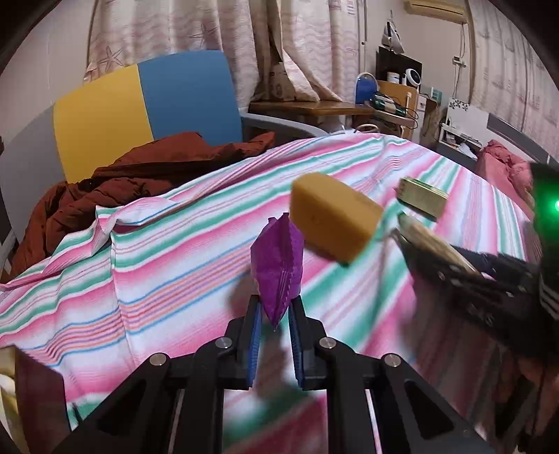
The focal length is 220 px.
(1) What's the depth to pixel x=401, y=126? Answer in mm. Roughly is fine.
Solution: 1466
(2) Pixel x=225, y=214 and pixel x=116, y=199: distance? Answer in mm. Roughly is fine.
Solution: 257
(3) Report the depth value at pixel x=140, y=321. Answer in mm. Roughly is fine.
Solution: 134
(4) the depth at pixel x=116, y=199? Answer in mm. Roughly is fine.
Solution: 314
